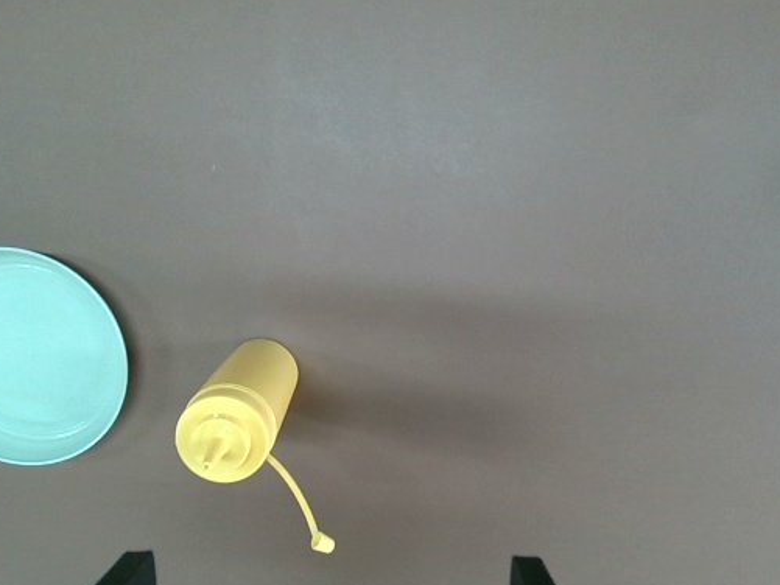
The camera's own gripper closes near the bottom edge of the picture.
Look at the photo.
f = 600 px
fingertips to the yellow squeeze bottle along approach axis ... 221 mm.
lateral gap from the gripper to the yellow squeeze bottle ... Left: 84 mm.
